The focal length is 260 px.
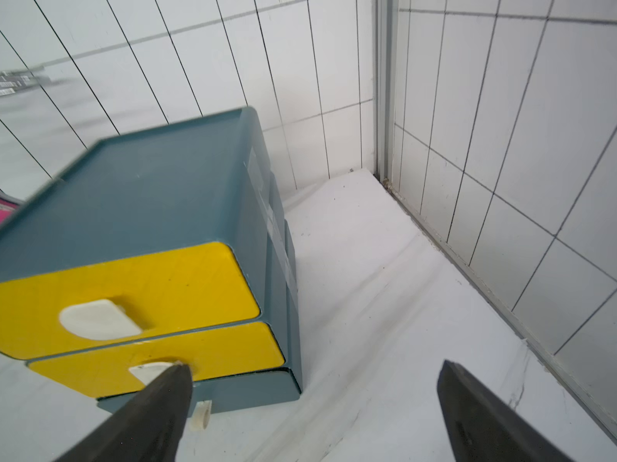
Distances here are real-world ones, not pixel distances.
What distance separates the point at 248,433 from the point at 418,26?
20.40 inches

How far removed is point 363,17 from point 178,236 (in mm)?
451

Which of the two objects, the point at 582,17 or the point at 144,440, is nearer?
the point at 144,440

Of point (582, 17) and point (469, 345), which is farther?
point (469, 345)

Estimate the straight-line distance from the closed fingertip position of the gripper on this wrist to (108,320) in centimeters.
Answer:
14.6

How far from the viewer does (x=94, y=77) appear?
1.273ft

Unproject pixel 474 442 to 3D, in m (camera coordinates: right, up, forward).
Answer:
(0.050, -0.059, 0.076)

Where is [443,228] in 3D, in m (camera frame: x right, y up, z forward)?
(0.231, 0.004, 0.436)

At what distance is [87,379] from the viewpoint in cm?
22.1

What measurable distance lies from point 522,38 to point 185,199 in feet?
1.046

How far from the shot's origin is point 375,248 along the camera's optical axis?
410 millimetres

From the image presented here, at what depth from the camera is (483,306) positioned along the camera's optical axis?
0.312m

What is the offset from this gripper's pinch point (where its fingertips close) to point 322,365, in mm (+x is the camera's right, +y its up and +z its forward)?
(13, -96, 206)

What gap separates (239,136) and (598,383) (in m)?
0.410

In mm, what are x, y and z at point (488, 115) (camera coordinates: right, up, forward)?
(206, 124, 290)

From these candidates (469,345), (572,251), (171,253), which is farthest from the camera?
(469,345)

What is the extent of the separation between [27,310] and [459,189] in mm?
458

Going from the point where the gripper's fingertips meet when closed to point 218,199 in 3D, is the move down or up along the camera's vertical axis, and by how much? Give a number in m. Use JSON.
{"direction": "up", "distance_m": 0.070}

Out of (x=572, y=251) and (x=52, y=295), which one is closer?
(x=52, y=295)

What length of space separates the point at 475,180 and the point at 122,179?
39.6 cm

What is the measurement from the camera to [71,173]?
0.811ft

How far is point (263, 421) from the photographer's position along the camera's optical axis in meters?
0.274

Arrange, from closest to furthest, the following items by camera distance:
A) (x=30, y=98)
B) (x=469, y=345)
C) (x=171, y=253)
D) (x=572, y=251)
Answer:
(x=171, y=253), (x=572, y=251), (x=469, y=345), (x=30, y=98)

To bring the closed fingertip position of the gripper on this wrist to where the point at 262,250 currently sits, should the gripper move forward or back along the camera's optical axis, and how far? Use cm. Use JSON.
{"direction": "forward", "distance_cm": 11.2}

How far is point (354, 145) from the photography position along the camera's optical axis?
21.42 inches

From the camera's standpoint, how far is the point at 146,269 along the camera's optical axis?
14.8 cm

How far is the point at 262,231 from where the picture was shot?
217 millimetres
